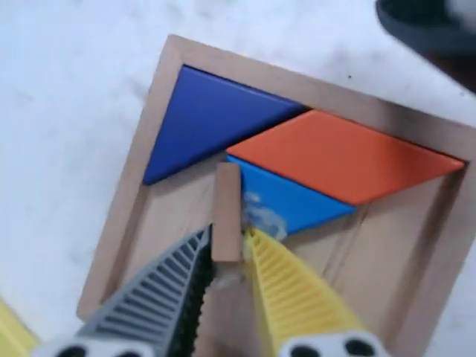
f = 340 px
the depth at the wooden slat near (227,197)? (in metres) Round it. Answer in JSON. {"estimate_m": 0.11}
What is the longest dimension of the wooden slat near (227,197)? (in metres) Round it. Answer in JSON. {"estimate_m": 0.03}
